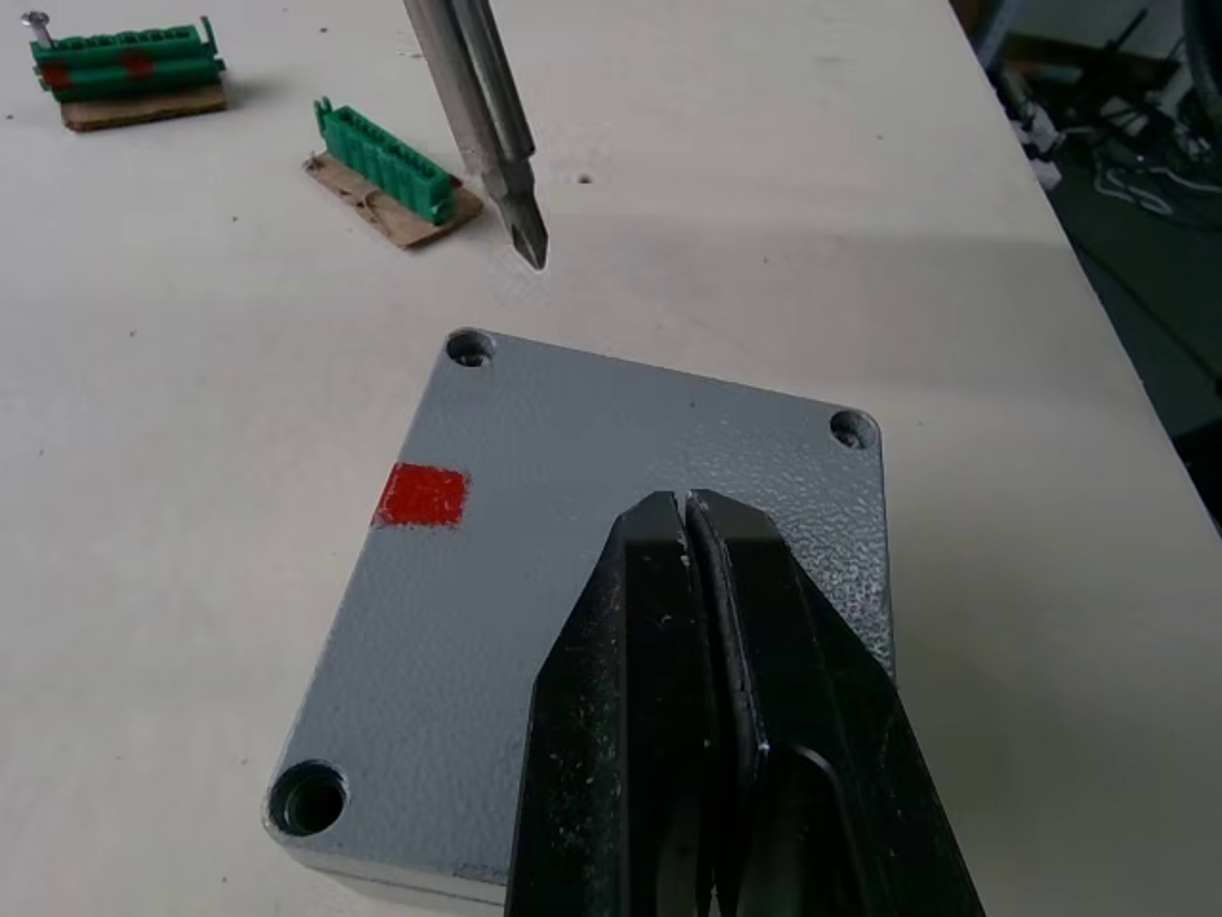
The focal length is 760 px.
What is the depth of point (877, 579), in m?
0.10
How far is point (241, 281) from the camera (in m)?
0.19
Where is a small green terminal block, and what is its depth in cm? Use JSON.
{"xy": [417, 182], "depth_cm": 20.3}
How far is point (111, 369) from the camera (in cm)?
17.3
